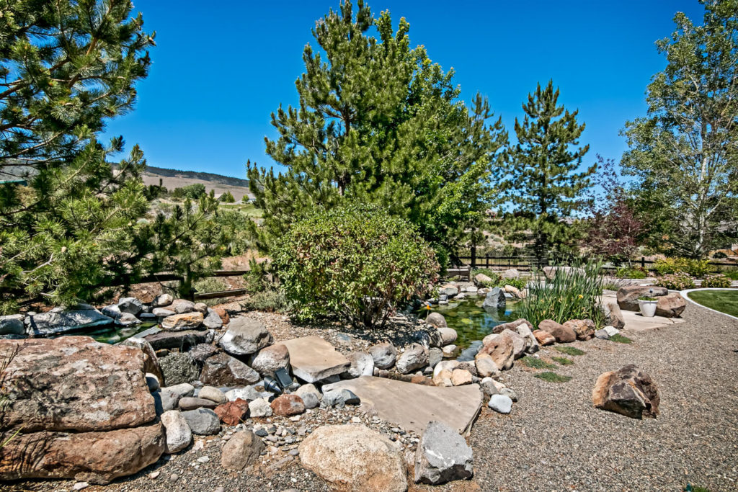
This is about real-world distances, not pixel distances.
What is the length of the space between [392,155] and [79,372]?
9.06 m

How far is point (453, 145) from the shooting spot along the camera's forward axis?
62.4 feet

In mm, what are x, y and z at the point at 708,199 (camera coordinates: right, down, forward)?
(17781, -2451, 19609)

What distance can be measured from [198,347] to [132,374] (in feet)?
5.64

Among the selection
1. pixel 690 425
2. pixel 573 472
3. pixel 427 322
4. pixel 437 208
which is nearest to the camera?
pixel 573 472

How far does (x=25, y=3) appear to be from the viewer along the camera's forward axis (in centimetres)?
501

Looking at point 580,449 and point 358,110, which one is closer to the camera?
point 580,449

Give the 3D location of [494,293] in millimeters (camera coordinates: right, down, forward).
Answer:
(4431, 1686, 13281)

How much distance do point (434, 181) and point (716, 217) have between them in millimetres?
17088

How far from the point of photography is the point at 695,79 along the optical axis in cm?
2033

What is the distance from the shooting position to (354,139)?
992cm

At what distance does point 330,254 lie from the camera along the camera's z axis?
700 centimetres

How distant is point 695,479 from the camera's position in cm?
354

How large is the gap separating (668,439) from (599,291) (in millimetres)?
5729

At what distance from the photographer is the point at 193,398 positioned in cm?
425

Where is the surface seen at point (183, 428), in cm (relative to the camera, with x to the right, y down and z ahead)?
(-179, 176, 361)

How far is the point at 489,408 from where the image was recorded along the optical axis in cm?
508

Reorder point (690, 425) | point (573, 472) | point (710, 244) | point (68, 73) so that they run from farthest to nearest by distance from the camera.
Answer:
point (710, 244)
point (68, 73)
point (690, 425)
point (573, 472)

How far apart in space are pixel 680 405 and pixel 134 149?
938cm

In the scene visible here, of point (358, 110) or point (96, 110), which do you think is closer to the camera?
point (96, 110)

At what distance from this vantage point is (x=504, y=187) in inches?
939

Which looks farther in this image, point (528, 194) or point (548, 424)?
point (528, 194)

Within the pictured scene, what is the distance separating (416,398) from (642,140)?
24184 millimetres
